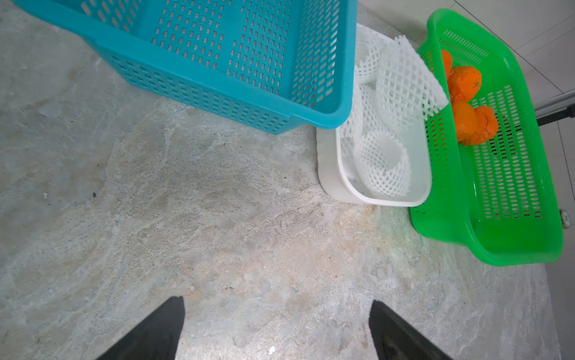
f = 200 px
Q1. Does the hand's line of travel pass the blue basket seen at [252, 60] at a distance of 2 inches or less?
A1. No

Q2. what's the forward distance to the blue basket from the fingertips along the approach axis
A2. About 10.4 inches.

